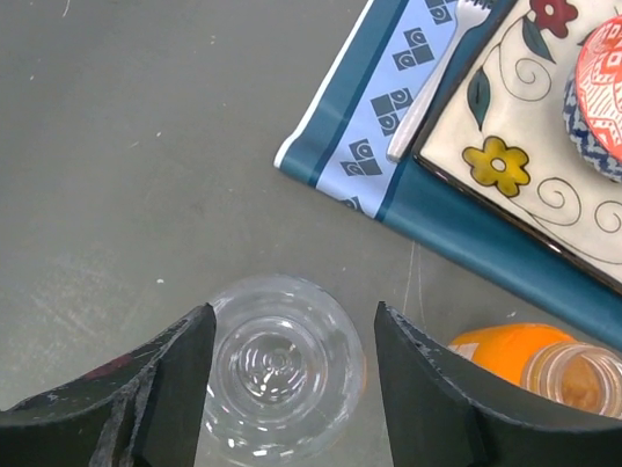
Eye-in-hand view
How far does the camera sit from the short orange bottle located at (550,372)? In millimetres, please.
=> About 192 mm from the camera.
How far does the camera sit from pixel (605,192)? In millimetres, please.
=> About 320 mm from the camera.
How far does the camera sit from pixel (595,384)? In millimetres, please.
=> About 190 mm from the camera.
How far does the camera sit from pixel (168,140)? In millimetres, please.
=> About 326 mm from the camera.
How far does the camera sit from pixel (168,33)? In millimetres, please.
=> About 350 mm from the camera.
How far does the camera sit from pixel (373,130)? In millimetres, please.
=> About 335 mm from the camera.
